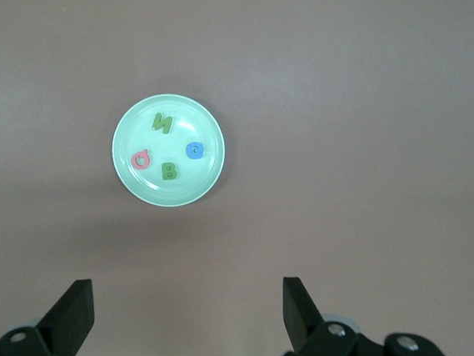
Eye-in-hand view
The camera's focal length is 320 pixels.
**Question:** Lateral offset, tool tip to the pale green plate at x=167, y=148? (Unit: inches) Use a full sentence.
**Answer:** Measured sideways from the fingers, the position of the pale green plate at x=167, y=148 is 2.4 in left.

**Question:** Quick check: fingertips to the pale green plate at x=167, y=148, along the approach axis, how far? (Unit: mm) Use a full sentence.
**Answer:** The forward distance from the fingertips along the gripper's pointing direction to the pale green plate at x=167, y=148 is 433 mm.

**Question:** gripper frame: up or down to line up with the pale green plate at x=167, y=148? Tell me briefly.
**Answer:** The gripper should go up.

